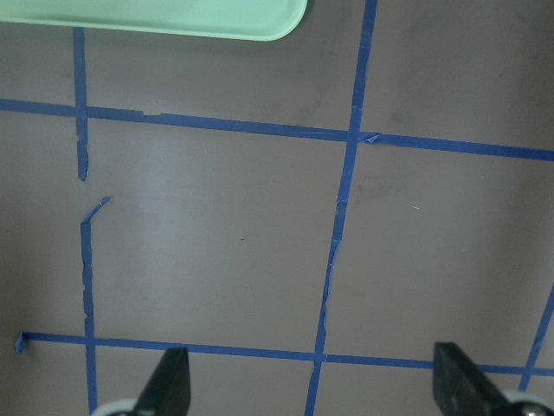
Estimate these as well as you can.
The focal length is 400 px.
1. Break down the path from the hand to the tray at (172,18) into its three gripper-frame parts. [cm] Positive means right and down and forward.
[-10.1, -19.6, +19.1]
